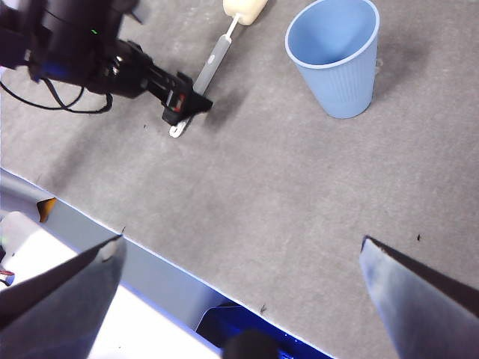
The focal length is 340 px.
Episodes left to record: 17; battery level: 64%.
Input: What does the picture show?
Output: A robot's gripper and another dark robotic arm are over a grey surface with a blue cup and a long-handled utensil with a cream-coloured end.
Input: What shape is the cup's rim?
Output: The cup's rim is round.
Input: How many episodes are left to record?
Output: 17 episodes
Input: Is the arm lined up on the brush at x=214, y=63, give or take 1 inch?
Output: no
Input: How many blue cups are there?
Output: There is one blue cup.
